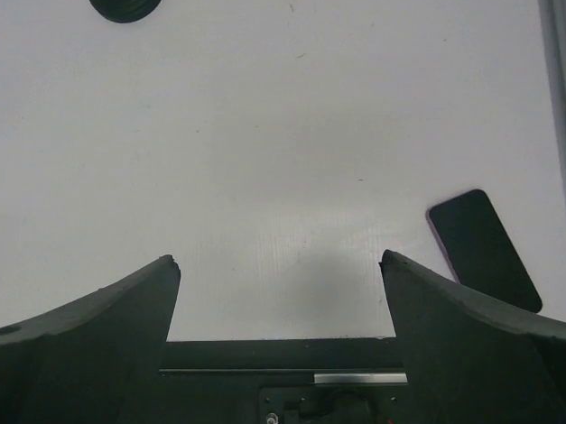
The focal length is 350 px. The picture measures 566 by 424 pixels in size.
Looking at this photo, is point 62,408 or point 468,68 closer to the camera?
point 62,408

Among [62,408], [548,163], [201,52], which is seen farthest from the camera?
[201,52]

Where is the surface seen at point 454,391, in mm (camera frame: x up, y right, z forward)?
(-44, 42, 86)

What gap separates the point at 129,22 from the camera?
47.4 cm

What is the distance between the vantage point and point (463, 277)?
38.4 centimetres

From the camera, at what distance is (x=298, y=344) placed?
1.329 ft

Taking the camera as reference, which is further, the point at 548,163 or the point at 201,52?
the point at 201,52

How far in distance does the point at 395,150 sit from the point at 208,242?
0.250 m

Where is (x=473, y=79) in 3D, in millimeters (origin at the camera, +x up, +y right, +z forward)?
(156, 225, 415)

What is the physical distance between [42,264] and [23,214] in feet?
0.244

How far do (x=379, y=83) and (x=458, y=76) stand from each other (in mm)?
92

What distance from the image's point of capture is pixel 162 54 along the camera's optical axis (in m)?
0.465

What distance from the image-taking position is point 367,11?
0.440 metres

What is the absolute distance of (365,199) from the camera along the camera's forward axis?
1.357 feet

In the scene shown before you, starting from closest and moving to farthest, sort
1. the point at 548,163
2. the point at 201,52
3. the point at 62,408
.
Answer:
the point at 62,408 < the point at 548,163 < the point at 201,52

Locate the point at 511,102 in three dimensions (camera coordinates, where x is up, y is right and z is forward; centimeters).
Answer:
(12.7, 26.5, 40.7)

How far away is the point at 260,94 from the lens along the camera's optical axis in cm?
44.3

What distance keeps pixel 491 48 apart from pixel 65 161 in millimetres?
554

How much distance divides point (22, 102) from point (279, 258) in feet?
1.361

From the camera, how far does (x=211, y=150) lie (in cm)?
44.2

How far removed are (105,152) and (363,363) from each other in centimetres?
41.4

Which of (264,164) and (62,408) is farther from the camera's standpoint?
(264,164)

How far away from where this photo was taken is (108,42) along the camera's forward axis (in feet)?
1.561
